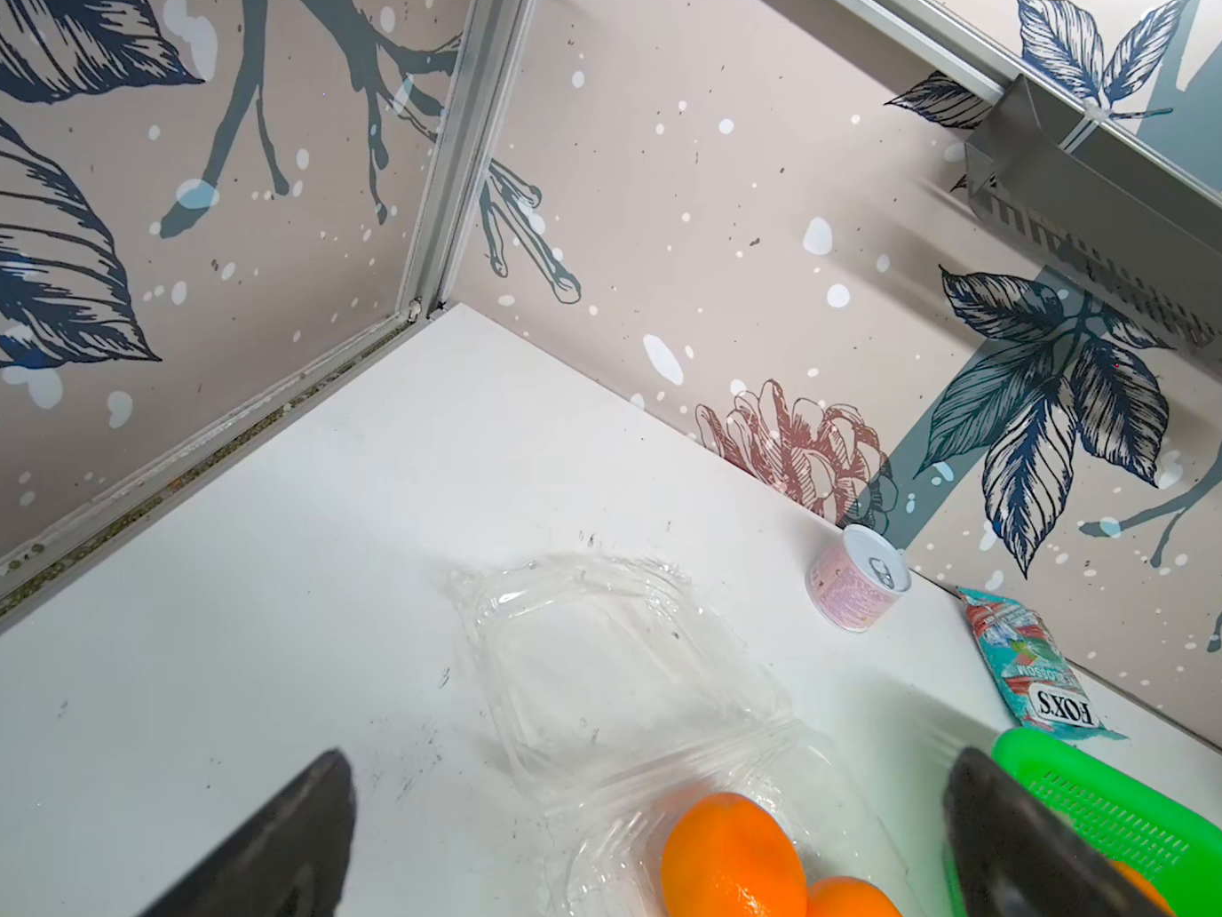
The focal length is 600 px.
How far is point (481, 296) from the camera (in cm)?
68.9
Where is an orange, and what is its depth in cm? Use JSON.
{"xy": [735, 895], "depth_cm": 28.8}
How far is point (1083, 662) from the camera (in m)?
0.765
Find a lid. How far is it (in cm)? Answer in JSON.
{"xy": [617, 673], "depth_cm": 41.7}
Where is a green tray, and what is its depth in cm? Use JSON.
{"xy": [1221, 895], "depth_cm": 43.5}
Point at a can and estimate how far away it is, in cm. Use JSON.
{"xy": [860, 576], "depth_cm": 54.0}
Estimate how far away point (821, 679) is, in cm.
50.6
